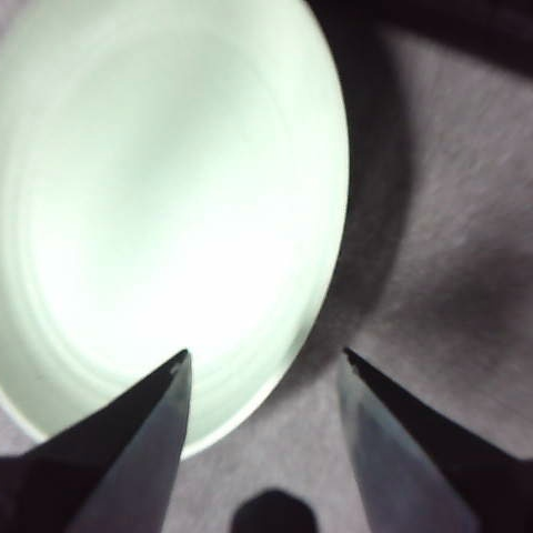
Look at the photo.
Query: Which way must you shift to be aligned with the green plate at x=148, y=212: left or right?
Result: left
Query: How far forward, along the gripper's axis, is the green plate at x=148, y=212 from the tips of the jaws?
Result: 10 cm
